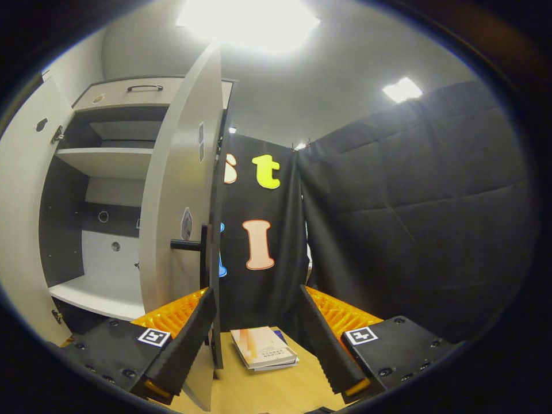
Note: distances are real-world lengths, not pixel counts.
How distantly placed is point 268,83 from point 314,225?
1.31 meters

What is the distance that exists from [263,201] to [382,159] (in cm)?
69.3

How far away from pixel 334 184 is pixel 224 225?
2.069 ft

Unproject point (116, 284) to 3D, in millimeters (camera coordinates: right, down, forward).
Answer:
(-581, 329, 423)

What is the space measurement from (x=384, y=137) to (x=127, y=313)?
1255mm

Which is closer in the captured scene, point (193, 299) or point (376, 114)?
point (193, 299)

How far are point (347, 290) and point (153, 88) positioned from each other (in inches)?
46.58

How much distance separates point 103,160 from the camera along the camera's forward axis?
1.075 feet

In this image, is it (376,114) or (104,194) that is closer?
(104,194)

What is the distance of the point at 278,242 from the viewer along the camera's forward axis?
1019 mm

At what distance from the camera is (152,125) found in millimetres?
435

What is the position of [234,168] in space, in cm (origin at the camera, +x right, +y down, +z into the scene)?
(-23.0, -24.8, 100.3)

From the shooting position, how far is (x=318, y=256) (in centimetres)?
97.4

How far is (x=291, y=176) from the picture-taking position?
122.1 cm

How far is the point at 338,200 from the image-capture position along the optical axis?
3.031ft

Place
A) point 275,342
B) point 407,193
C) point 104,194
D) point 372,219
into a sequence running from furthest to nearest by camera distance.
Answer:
point 372,219 → point 407,193 → point 275,342 → point 104,194

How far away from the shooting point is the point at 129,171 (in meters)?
0.44

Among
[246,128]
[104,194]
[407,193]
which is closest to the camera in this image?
[104,194]

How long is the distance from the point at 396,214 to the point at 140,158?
93.2 centimetres

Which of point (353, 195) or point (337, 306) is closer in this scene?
point (337, 306)

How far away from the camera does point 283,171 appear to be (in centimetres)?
120.3

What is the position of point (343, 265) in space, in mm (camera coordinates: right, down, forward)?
(344, 326, 826)

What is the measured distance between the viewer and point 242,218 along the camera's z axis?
36.64 inches
